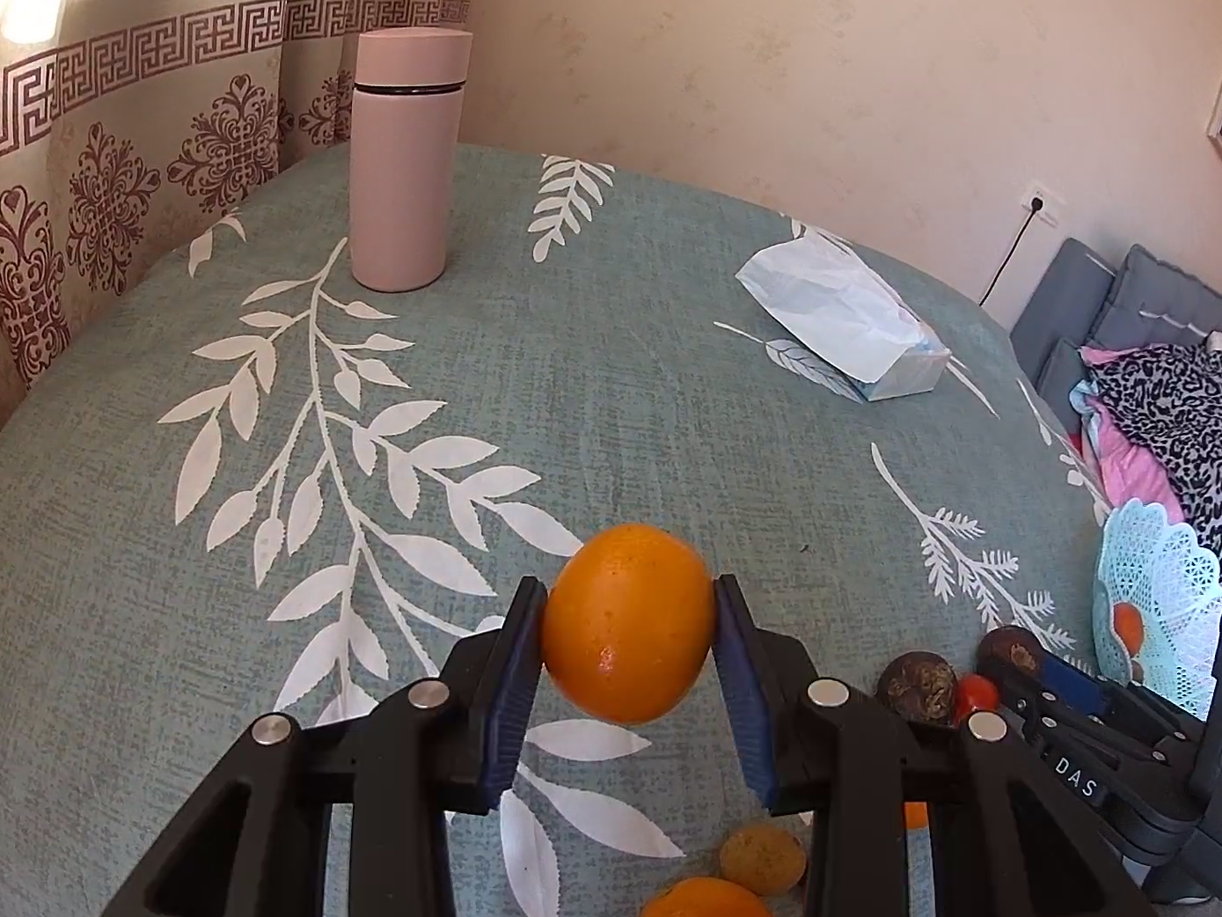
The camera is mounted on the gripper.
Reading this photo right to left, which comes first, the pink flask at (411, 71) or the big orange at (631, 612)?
the big orange

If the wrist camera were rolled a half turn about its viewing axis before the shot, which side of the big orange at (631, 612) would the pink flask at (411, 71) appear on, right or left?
right

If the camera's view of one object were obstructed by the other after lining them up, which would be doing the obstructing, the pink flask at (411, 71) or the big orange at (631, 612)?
the big orange

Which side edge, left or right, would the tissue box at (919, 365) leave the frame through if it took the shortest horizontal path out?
right

